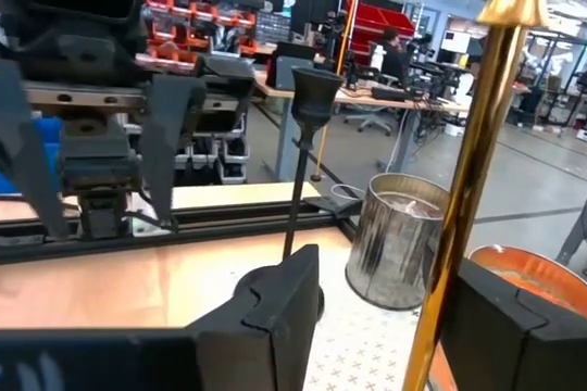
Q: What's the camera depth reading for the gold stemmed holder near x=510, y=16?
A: I'd estimate 5.8 centimetres.
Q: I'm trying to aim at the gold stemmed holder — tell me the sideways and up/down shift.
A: Needs 1.8 centimetres right and 6.4 centimetres up to point at the gold stemmed holder.
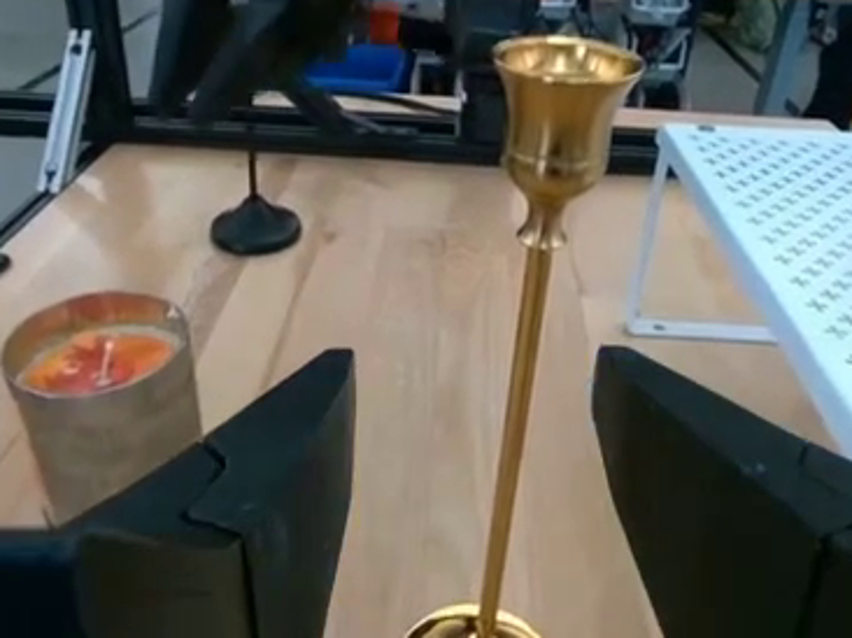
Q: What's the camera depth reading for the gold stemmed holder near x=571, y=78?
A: I'd estimate 15.3 centimetres.
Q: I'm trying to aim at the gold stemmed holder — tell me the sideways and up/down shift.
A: Needs 2.4 centimetres right and 3.4 centimetres up to point at the gold stemmed holder.
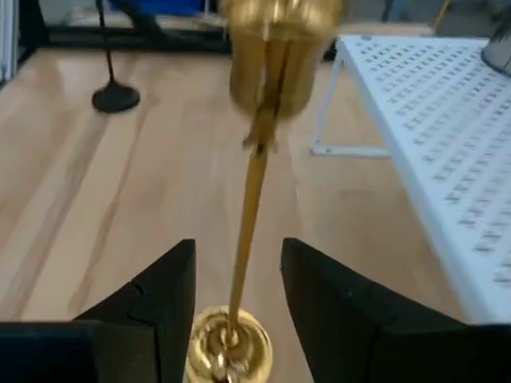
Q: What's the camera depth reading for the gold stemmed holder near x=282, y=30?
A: I'd estimate 7.9 centimetres.
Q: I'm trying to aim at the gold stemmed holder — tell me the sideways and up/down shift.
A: Needs 0.7 centimetres right and 6.3 centimetres up to point at the gold stemmed holder.
